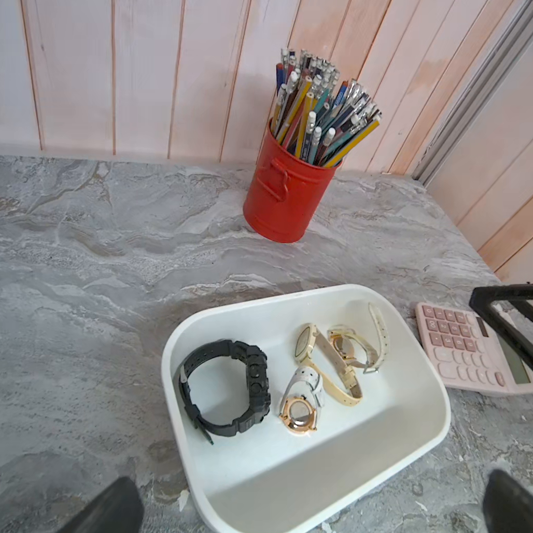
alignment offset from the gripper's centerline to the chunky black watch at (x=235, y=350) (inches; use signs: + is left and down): (+3, +4)
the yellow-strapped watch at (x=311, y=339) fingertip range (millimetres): 245
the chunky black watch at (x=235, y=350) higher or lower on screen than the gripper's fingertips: higher
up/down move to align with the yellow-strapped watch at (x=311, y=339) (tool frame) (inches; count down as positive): +4
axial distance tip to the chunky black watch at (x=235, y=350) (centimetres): 19
